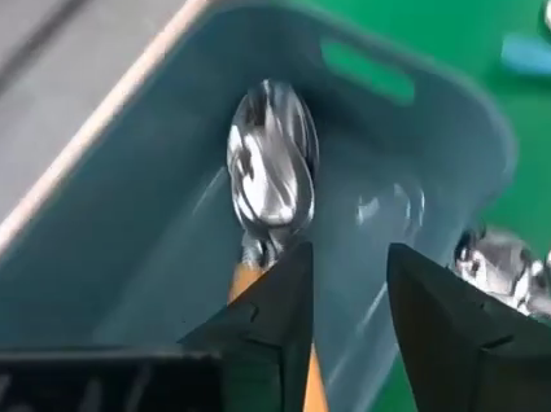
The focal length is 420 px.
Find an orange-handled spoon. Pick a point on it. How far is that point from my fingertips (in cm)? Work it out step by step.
Where the fingertips would meet: at (352, 260), depth ≈ 11.0 cm
Orange-handled spoon: at (271, 176), depth ≈ 21.3 cm
Forward = object depth - fingertip depth = 21.3 - 11.0 = 10.3 cm
Right of the fingertips ≈ -3.1 cm
Down from the fingertips ≈ -2.4 cm
Total distance = √(forward² + right² + down²) = √(10.3² + (-3.1)² + (-2.4)²) = 11.0 cm
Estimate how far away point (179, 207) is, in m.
0.222
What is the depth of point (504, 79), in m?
0.247
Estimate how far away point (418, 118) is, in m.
0.188
